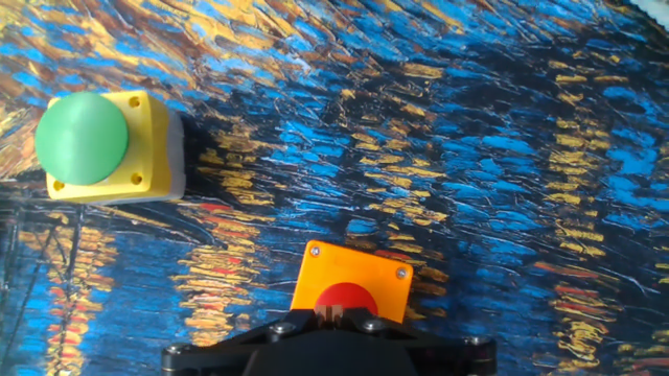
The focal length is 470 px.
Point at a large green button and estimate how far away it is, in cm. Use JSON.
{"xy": [82, 126], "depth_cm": 29.8}
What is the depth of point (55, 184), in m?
0.319
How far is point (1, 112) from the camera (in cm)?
39.3
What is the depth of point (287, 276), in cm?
37.0
